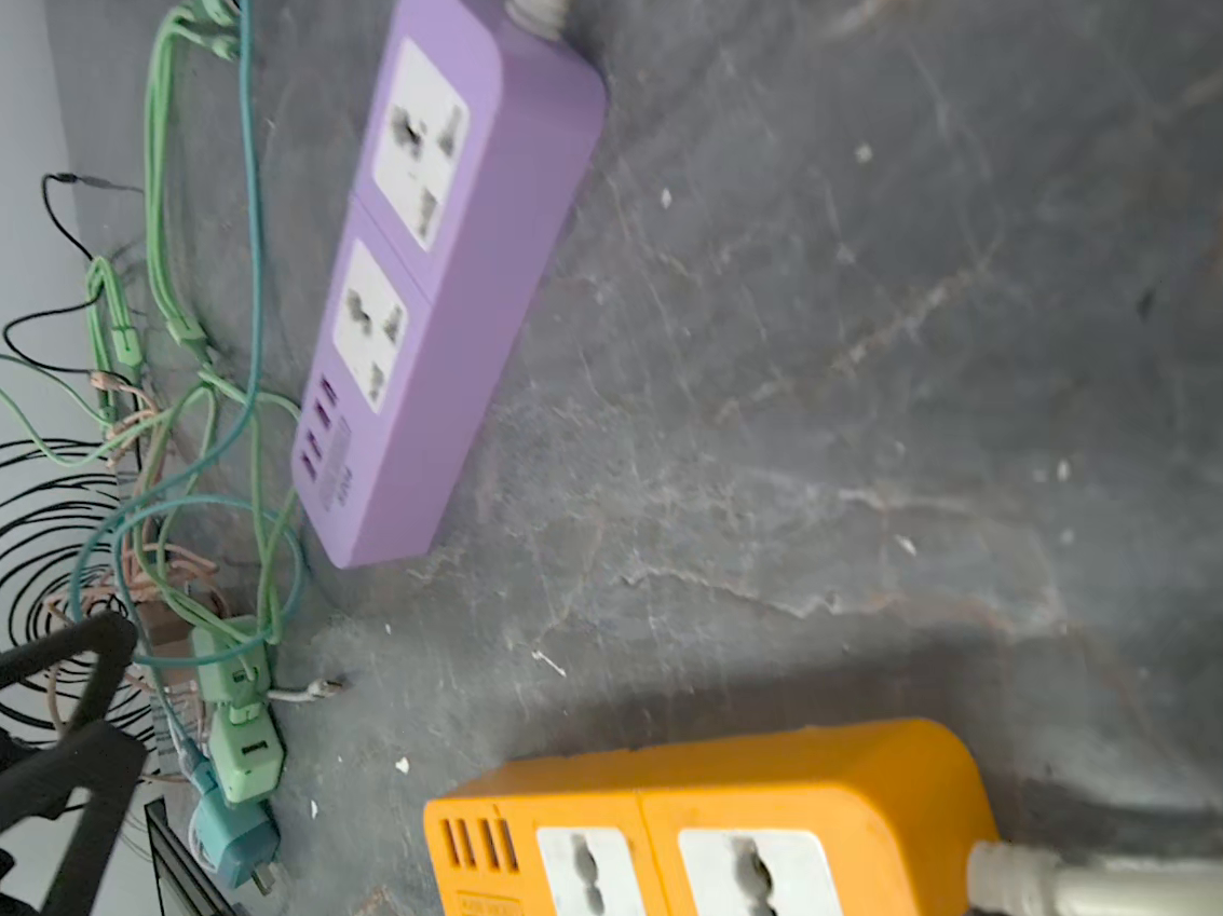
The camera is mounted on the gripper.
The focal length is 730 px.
If my eyes are on the purple power strip at pixel [487, 118] and I'm where the camera is, should I glance left or right to spot the orange power strip at pixel [724, 890]?
=> Right.
Seen from behind a backlit sign showing this photo, does the purple power strip at pixel [487, 118] appear to the left or right of the orange power strip at pixel [724, 890]?
=> Right.
